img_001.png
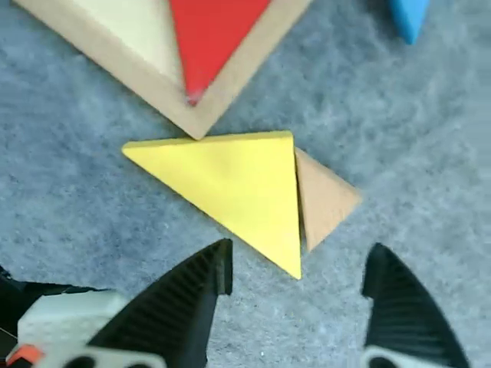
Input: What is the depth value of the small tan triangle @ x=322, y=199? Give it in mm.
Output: 143 millimetres.
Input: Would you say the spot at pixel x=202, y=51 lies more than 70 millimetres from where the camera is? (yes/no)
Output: Yes.
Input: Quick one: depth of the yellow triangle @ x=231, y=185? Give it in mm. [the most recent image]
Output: 142 millimetres.
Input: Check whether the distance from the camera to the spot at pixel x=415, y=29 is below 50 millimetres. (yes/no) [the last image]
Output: No.
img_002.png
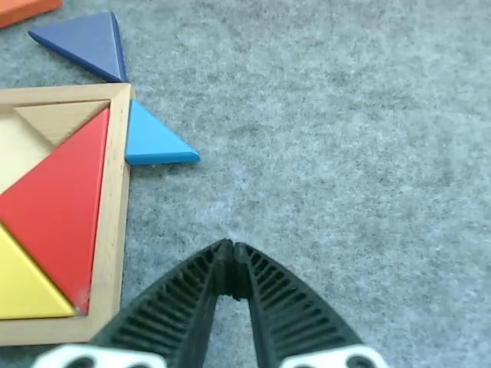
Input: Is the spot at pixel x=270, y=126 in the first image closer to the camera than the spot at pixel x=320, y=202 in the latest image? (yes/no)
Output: Yes.
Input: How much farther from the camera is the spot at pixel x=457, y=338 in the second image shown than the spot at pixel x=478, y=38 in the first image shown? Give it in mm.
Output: 24 millimetres.
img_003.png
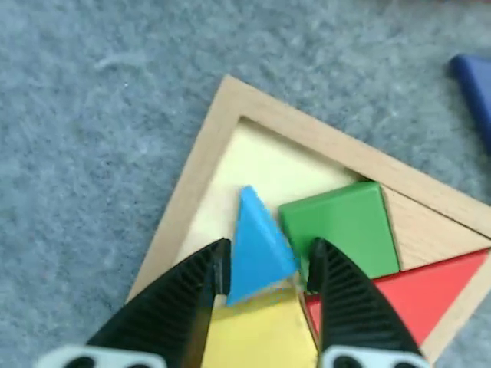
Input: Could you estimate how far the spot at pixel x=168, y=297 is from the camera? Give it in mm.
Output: 93 millimetres.
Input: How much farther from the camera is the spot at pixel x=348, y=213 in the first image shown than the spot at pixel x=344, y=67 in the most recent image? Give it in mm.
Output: 30 millimetres.
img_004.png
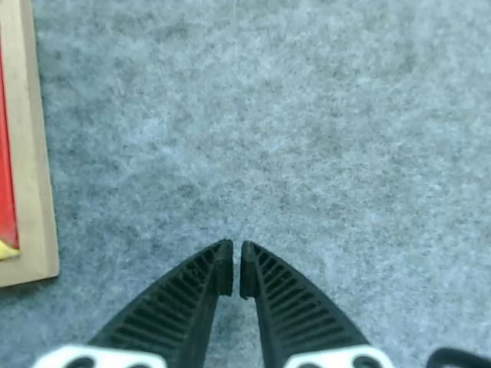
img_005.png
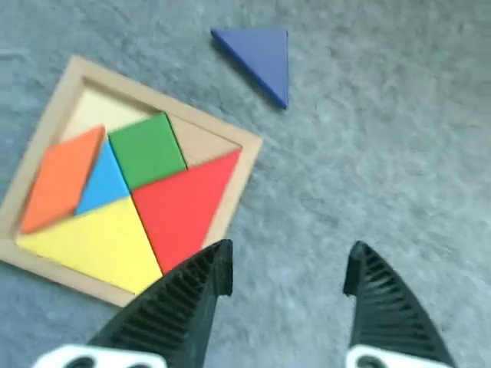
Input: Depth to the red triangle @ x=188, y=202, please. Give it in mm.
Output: 200 millimetres.
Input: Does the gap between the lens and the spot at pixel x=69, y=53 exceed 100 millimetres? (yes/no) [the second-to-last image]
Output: Yes.
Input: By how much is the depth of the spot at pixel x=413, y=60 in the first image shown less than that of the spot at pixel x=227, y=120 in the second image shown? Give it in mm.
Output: 54 millimetres.
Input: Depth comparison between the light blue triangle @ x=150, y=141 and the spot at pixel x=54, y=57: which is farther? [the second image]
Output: The spot at pixel x=54, y=57.
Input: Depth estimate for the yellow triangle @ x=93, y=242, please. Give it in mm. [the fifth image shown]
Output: 194 millimetres.
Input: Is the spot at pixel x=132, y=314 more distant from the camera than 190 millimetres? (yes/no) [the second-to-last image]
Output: No.
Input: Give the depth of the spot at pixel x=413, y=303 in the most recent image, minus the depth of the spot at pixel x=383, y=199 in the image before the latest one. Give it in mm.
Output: -43 millimetres.
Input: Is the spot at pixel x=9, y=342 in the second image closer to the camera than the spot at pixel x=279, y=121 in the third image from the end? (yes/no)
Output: No.
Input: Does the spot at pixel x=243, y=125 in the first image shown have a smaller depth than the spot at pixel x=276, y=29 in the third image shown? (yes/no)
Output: No.
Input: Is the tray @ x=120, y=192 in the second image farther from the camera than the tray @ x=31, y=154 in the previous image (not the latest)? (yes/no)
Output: Yes.
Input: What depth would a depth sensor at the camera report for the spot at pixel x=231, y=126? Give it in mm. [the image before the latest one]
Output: 139 millimetres.
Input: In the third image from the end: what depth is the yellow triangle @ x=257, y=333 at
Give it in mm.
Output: 134 millimetres.
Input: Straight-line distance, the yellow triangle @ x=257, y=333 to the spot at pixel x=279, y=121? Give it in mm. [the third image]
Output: 82 millimetres.
